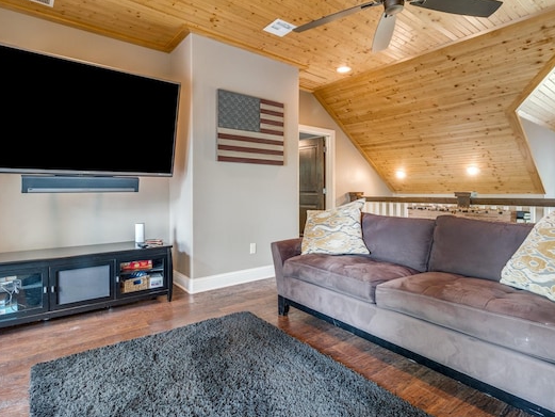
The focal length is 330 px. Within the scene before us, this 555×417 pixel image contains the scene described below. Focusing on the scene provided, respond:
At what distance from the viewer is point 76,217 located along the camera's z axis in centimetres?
307

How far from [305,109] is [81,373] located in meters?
4.60

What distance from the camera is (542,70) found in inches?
148

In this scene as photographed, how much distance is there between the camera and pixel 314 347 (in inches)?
87.3

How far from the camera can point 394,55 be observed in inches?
158

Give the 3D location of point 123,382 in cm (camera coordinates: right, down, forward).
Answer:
(-82, 92, 171)

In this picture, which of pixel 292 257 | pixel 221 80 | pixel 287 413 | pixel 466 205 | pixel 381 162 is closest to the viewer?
pixel 287 413

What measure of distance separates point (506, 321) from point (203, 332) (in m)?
1.80

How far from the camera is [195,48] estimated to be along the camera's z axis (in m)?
3.33

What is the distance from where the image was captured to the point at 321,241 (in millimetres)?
2793

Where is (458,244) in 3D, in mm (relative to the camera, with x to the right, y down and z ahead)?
(1212, 243, 2309)

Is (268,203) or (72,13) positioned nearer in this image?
(72,13)

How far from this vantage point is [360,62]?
4.20 meters

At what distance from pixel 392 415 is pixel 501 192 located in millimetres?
5531

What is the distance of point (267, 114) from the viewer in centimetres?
390

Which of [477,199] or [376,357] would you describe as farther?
[477,199]

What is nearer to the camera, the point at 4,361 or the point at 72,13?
the point at 4,361

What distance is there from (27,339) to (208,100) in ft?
8.54

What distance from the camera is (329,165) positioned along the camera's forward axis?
5622mm

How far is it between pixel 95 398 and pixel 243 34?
10.9ft

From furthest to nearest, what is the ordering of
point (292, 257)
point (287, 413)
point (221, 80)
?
point (221, 80) → point (292, 257) → point (287, 413)

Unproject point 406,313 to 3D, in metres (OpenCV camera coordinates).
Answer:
(0.73, 0.59, 1.93)

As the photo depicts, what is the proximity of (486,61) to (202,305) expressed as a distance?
13.3ft
